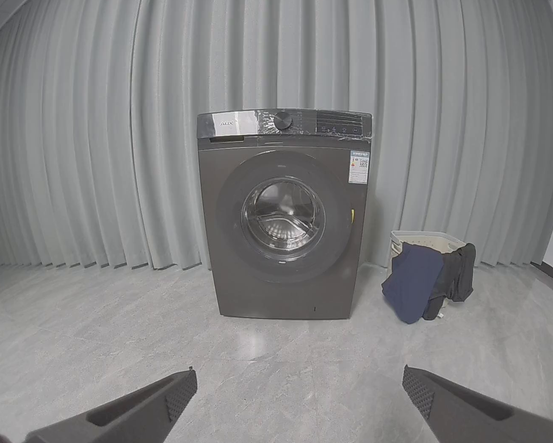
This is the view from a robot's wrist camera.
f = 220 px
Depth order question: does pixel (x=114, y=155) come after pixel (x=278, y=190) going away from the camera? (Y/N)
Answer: Y
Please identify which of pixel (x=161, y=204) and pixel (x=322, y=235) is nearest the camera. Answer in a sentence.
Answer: Between pixel (x=161, y=204) and pixel (x=322, y=235), the one closer to the camera is pixel (x=322, y=235).
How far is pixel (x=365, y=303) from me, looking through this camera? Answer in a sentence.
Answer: Pixel (x=365, y=303) sits 101.1 cm from the camera.
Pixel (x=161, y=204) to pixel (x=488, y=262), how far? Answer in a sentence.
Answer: As the crow flies, pixel (x=161, y=204) to pixel (x=488, y=262) is 252.6 cm.
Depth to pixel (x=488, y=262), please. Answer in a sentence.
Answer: The estimated depth of pixel (x=488, y=262) from the camera is 131.5 cm.
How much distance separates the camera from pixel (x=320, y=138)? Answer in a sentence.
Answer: From the viewpoint of this photo, pixel (x=320, y=138) is 70.1 cm away.
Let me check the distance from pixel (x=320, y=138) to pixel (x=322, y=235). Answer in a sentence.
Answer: Going straight from pixel (x=320, y=138) to pixel (x=322, y=235) covers 32.7 cm.
